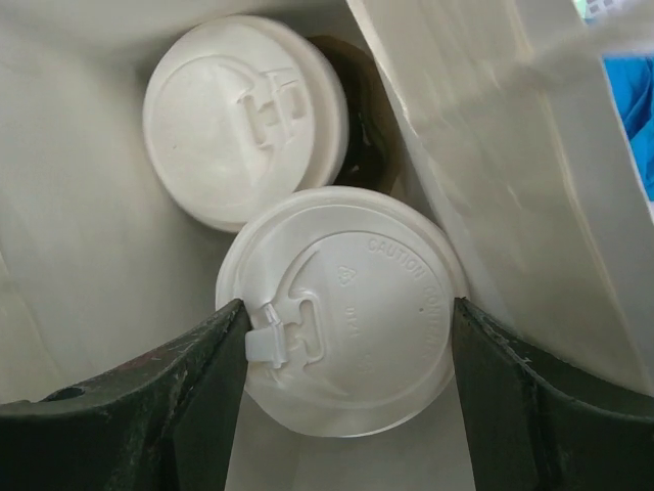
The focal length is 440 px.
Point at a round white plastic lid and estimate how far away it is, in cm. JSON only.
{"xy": [341, 268], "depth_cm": 14.2}
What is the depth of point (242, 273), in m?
0.14
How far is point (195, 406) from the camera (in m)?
0.09
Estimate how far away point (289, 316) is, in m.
0.14
